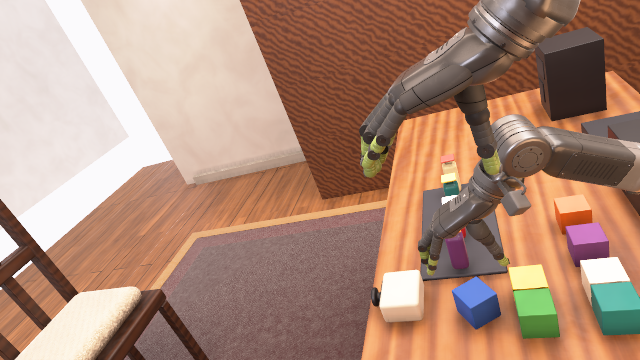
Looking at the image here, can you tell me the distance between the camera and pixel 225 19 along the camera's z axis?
326.1 cm

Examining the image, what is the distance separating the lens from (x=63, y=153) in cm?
621.9

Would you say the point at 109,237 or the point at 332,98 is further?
the point at 109,237

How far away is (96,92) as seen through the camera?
6976 mm

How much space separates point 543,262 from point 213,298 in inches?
76.95

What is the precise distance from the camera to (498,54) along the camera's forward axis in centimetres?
32.0

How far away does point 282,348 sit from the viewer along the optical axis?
1891 millimetres

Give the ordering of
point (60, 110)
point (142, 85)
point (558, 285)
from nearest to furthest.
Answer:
1. point (558, 285)
2. point (142, 85)
3. point (60, 110)

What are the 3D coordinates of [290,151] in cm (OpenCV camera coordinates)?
(-26.8, -25.9, 376.7)

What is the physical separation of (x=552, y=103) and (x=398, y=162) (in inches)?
19.72

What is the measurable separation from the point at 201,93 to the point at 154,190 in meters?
1.398

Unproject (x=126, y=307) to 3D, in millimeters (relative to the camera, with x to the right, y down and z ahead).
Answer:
(-757, 499, 1624)

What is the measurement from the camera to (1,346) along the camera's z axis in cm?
155.3

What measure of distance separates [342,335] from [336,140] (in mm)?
1294

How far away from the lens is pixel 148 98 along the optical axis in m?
3.812

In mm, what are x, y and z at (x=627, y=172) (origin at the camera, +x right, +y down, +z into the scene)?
(435, -11, 588)

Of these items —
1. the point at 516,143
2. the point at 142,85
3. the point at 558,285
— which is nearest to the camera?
the point at 516,143

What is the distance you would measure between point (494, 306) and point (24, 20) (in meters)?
7.466

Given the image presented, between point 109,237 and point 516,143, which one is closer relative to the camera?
point 516,143

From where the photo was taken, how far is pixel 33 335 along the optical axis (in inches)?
110.04

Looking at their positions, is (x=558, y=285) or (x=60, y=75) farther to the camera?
(x=60, y=75)

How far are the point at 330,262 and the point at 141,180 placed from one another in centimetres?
344.9

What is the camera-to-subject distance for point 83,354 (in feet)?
4.711
